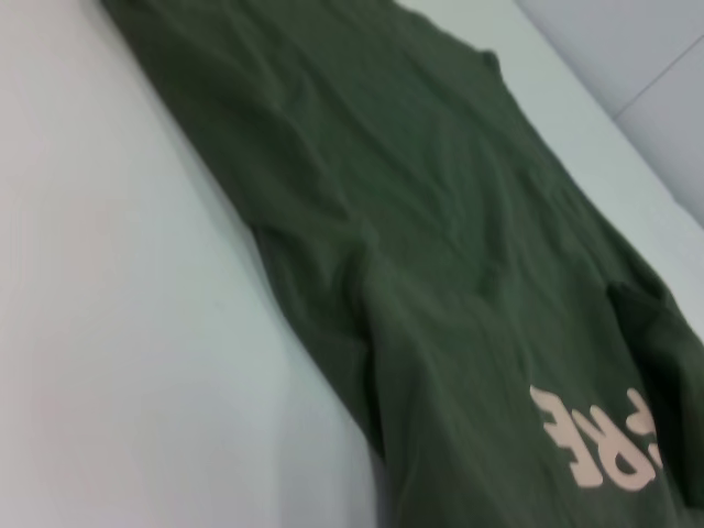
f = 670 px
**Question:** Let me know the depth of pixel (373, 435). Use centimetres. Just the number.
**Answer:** 26.2

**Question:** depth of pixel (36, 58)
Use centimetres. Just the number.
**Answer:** 28.6

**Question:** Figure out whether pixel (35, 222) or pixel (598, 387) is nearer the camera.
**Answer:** pixel (35, 222)

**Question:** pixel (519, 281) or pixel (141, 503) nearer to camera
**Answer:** pixel (141, 503)

